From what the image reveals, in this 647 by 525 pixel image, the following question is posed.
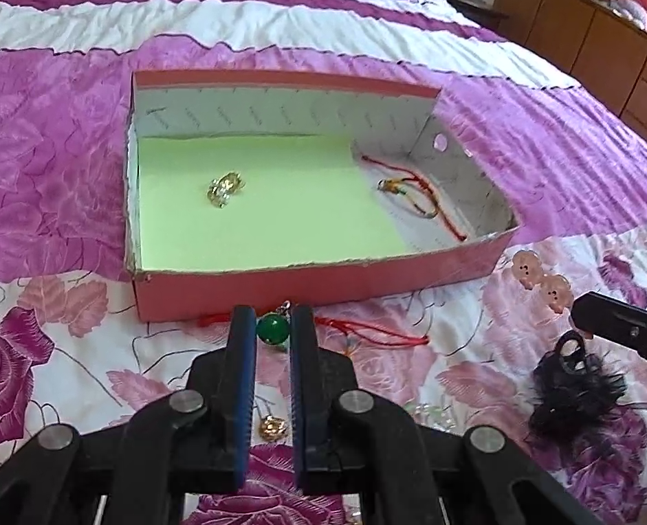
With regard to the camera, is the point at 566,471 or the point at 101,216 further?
the point at 101,216

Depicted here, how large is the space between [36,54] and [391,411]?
0.605m

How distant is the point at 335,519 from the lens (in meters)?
0.182

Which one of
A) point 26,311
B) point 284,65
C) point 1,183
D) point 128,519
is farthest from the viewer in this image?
point 284,65

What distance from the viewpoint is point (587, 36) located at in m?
1.493

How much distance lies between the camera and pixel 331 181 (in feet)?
1.174

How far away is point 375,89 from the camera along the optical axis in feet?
1.111

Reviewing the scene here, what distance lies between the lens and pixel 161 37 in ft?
1.570

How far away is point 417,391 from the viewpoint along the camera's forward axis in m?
0.246

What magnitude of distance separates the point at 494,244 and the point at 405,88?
0.516ft

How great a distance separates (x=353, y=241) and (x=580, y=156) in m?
0.470

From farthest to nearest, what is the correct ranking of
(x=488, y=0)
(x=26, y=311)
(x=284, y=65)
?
(x=488, y=0) > (x=284, y=65) > (x=26, y=311)

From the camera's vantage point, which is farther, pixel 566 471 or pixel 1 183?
pixel 1 183

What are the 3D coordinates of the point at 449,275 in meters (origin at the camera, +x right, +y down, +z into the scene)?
(0.092, 0.010, 0.298)

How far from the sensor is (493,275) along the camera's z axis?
1.092 feet

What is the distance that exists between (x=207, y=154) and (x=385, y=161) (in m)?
0.172

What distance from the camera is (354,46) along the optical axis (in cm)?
64.6

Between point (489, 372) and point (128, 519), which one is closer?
point (128, 519)

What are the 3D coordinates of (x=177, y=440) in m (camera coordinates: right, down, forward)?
(-0.026, 0.034, 0.071)

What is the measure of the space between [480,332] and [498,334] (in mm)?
16

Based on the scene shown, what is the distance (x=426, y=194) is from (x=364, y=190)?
6.2cm

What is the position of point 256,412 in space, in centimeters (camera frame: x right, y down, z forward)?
(-3.4, 8.1, 21.3)

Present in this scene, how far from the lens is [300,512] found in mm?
180
